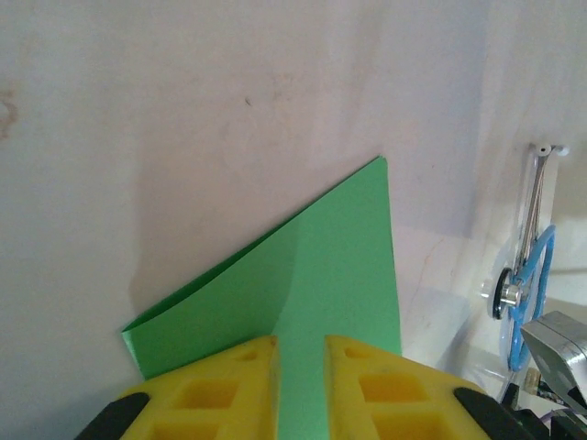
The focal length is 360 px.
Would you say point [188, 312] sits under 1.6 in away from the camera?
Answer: No
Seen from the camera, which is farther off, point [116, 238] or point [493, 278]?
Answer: point [493, 278]
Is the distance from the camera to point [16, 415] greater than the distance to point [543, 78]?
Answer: No
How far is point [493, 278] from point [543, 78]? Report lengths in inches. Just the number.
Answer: 7.1
